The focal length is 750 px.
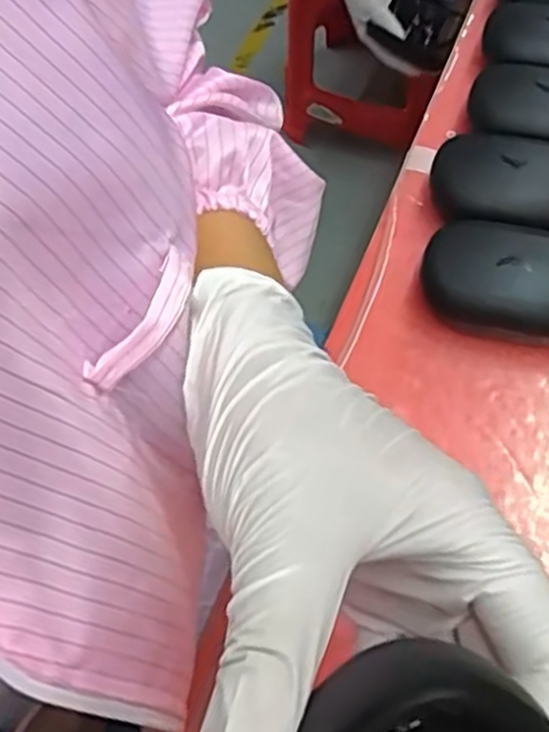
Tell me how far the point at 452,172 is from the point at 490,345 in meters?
0.10

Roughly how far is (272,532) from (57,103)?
115 mm

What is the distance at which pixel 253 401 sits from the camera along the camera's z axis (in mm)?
206

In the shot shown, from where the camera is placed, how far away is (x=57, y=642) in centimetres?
20.9

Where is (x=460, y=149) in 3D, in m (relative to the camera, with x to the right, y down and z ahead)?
(0.101, -0.117, 0.382)

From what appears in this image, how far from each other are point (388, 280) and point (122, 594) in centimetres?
22.5

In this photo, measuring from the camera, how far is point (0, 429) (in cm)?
19.1

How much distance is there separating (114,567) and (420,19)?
0.69 meters

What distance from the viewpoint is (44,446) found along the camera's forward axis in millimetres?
199

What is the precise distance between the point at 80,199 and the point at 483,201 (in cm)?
24.4

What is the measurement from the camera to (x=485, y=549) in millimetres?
186

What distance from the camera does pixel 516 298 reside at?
343mm

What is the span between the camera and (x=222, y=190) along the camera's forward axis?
286mm

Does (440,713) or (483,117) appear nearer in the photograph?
(440,713)

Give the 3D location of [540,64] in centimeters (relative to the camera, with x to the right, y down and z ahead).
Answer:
(16.1, -18.1, 41.1)

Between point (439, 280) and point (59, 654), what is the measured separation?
0.22 meters

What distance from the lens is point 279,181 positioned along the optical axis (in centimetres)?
31.5

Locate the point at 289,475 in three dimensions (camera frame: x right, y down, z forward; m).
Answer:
(0.005, 0.024, 0.189)

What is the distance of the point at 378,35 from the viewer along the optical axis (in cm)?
71.4
